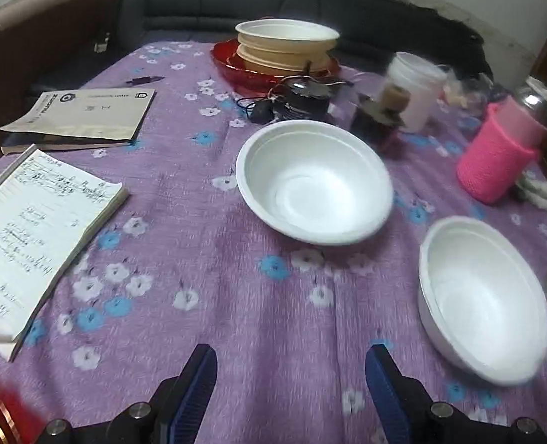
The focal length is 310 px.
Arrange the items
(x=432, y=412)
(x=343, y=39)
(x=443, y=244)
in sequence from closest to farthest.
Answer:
1. (x=432, y=412)
2. (x=443, y=244)
3. (x=343, y=39)

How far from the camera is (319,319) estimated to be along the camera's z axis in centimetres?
21.4

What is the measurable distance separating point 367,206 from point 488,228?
0.122 m

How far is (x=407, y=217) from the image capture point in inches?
11.53

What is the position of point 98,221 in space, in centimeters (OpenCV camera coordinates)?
(-15.3, -0.6, 23.8)

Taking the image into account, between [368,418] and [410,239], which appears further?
[410,239]

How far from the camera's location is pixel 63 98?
353 mm

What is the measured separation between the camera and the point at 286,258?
0.807 ft

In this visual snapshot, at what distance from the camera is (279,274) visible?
235mm

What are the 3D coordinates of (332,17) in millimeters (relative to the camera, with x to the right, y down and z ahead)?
(235, -898, 1101)

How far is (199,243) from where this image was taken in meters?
0.246

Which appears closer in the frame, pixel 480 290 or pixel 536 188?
pixel 480 290

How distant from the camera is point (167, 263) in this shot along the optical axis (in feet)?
0.757

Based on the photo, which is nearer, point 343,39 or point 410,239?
point 410,239

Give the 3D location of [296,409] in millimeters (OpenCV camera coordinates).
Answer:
(14, 120, 170)

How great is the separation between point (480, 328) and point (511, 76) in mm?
1788

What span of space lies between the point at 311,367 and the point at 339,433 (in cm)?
5.0

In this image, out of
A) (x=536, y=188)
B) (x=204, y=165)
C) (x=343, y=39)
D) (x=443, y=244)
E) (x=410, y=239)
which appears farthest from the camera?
(x=343, y=39)

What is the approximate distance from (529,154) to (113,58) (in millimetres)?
1481

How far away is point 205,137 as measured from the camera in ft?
1.108

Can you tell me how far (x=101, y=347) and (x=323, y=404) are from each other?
160 mm

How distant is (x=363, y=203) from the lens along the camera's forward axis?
26.3 centimetres
